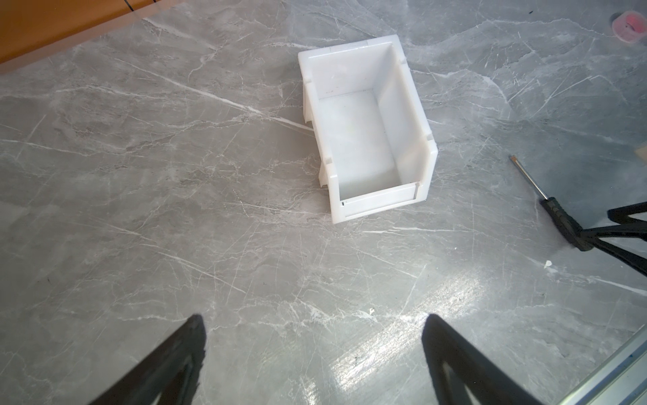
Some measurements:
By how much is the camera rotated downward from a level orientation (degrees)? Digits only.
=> 78
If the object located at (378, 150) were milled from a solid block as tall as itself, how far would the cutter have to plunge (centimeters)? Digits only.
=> 7.7
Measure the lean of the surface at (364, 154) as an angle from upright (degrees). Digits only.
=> 90
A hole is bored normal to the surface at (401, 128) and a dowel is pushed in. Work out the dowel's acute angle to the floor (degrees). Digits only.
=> 1
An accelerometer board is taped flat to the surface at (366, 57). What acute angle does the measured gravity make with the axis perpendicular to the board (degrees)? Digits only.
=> 90
